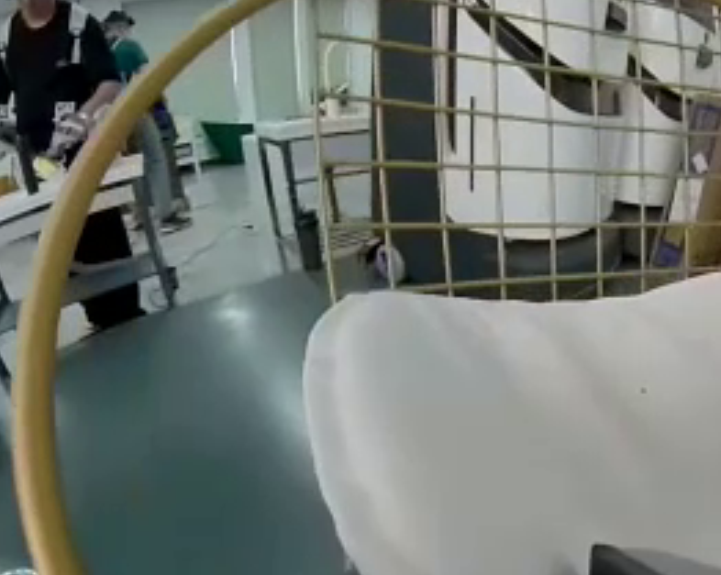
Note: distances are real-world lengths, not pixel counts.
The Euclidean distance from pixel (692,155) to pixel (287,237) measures 1848 millimetres.
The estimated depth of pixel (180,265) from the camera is 2802 millimetres.
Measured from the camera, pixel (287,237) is 2230 millimetres away.
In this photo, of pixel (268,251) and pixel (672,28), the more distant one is pixel (268,251).
